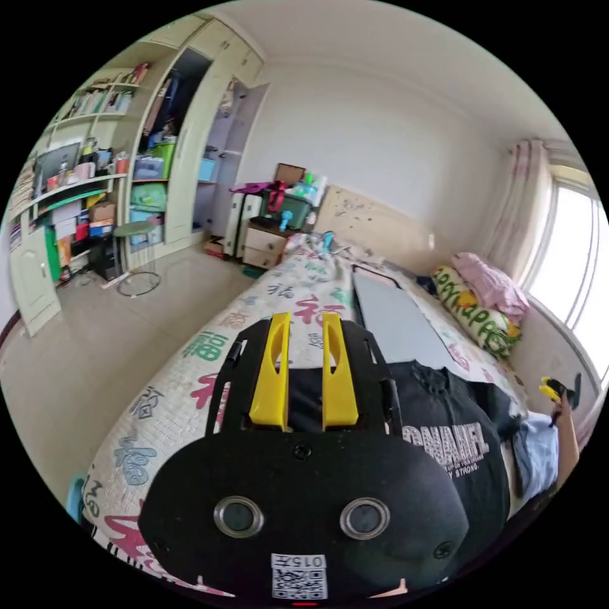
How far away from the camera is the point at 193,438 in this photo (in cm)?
27.6

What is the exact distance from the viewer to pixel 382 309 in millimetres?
1053

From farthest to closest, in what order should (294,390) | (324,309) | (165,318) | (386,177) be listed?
(386,177), (165,318), (324,309), (294,390)

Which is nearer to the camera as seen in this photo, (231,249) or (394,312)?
(394,312)

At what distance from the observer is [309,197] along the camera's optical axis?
6.683ft

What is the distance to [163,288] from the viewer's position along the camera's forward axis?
158.1 cm

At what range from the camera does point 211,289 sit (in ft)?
5.92

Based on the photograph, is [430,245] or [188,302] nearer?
[188,302]

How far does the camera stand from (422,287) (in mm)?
2096

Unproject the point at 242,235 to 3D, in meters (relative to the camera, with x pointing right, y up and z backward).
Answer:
(-0.880, 1.038, -2.220)

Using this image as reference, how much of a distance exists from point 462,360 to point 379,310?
676 millimetres

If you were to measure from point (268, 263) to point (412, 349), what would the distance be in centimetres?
188.8

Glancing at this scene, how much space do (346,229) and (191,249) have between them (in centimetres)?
247.3

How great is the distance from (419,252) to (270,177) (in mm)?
2518

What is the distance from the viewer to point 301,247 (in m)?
1.78

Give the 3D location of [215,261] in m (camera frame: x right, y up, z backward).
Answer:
(-1.329, 0.720, -2.350)

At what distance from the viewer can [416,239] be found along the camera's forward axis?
222.9 cm

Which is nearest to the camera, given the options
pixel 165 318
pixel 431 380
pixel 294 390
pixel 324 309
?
pixel 294 390

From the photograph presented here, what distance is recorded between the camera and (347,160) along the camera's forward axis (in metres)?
1.95

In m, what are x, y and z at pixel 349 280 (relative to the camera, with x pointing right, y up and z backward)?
(0.344, 0.240, -1.378)

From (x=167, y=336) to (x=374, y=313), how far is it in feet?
4.98

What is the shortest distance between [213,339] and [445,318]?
186.9 cm
